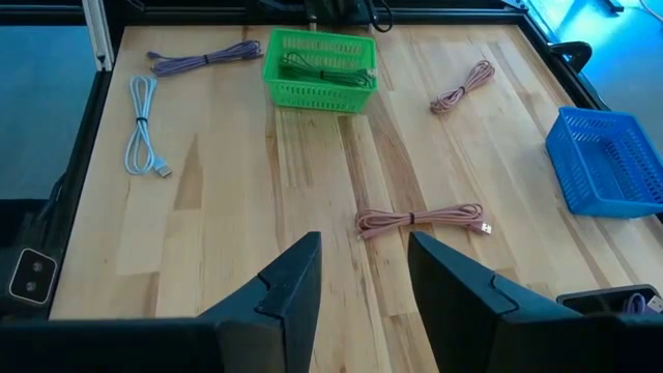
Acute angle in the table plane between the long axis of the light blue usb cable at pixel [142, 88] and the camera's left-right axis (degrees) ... 70 deg
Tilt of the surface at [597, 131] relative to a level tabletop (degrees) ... 84 deg
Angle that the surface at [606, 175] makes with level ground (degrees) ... 2 deg
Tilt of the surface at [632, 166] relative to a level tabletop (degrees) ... 74 deg
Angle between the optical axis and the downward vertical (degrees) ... 32 deg
